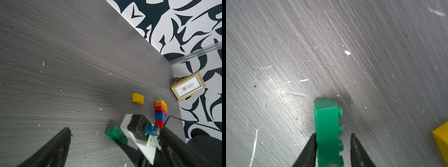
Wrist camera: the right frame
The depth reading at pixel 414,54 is eleven centimetres.
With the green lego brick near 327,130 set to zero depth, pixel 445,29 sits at four centimetres.
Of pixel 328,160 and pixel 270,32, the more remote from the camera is pixel 270,32.
